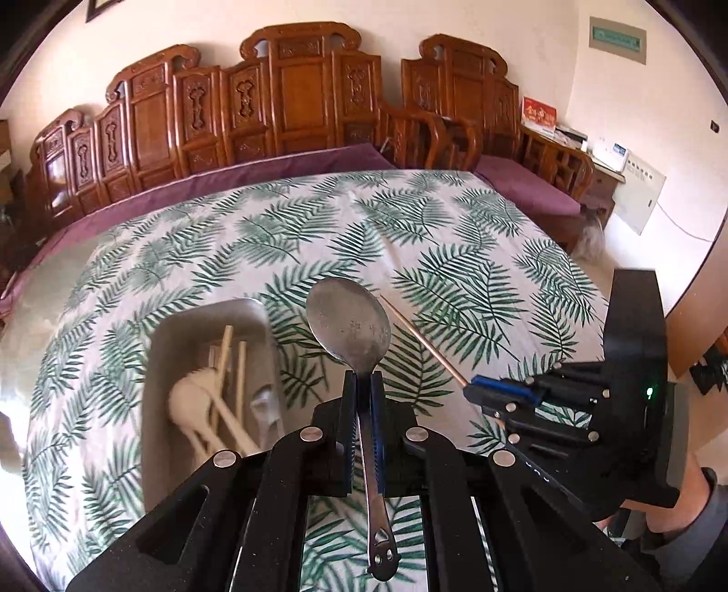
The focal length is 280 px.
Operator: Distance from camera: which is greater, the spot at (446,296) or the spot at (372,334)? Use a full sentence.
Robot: Comparing how far the spot at (446,296) and the spot at (372,334) are from the camera, the farther is the spot at (446,296).
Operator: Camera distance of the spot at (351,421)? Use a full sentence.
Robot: The range from the camera to the spot at (351,421) is 0.088 m.
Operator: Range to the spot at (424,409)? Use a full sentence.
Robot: In this image, the depth of the spot at (424,409) is roughly 0.237 m.
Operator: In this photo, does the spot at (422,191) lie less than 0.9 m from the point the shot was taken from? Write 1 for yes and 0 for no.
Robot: 1
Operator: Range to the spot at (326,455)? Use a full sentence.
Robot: The distance from the camera to the spot at (326,455) is 0.076 m.
